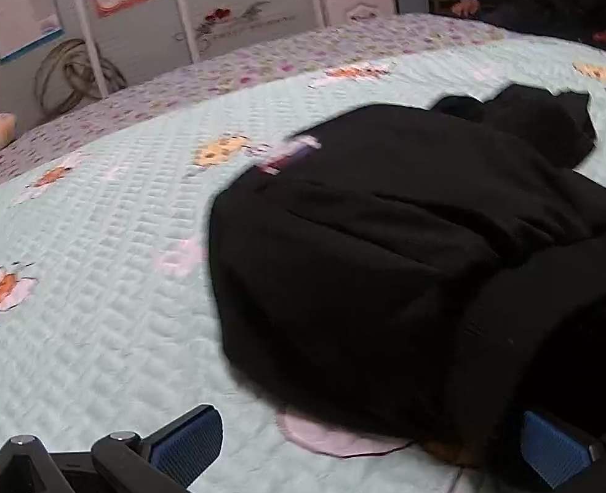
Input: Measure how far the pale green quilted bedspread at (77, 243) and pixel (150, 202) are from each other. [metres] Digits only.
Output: 0.100
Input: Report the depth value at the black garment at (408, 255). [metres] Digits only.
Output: 0.179
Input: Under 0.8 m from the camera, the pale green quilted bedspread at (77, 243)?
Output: yes
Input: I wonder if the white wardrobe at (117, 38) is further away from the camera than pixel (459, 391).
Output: yes
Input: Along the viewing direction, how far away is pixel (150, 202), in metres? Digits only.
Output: 0.529
